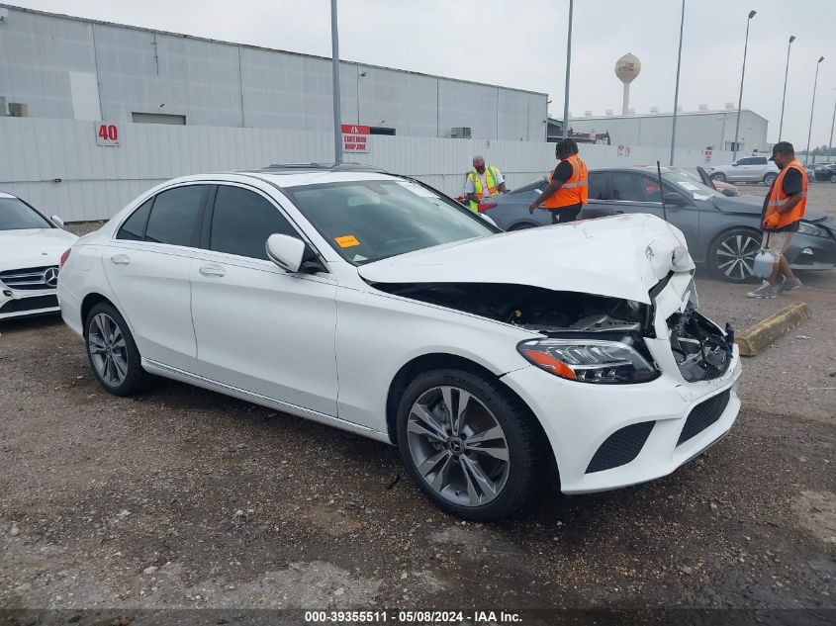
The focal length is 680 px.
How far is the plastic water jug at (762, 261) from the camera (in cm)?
784.0
